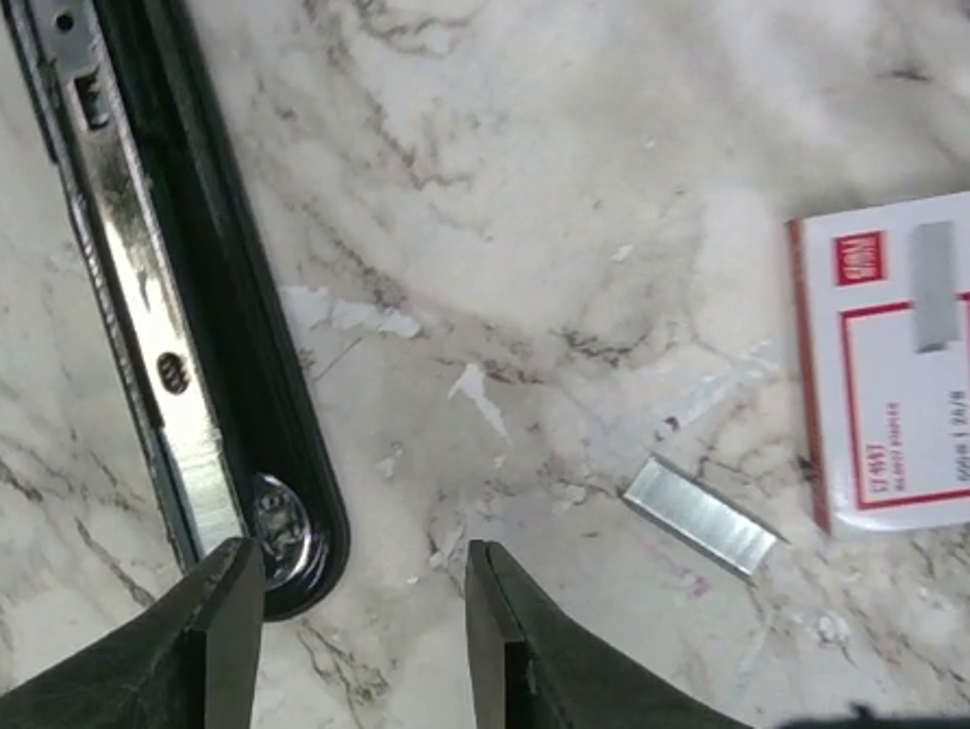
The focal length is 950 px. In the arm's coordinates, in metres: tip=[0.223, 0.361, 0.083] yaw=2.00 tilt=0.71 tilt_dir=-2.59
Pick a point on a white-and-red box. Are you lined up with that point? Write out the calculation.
White-and-red box: pixel (899, 266)
Spot straight below the gripper: (412, 470)
Offset right in the image: about 0.100 m
Offset up in the image: about 0.046 m
Image right, in the arm's axes = (cos(yaw), sin(yaw)) = (cos(2.00), sin(2.00)) = (-0.416, 0.909)
Image up, in the arm's axes = (-sin(yaw), cos(yaw)) = (-0.909, -0.416)
Move = offset right * image right + offset up * image up = 0.100 * (-0.416, 0.909) + 0.046 * (-0.909, -0.416) = (-0.083, 0.072) m
Target = tip + move = (0.223, 0.361) + (-0.083, 0.072) = (0.140, 0.433) m
Length of the move = sqrt((-0.083)^2 + 0.072^2) = 0.110 m
Lined up (within 0.02 m)? 0.110 >= 0.02, so no
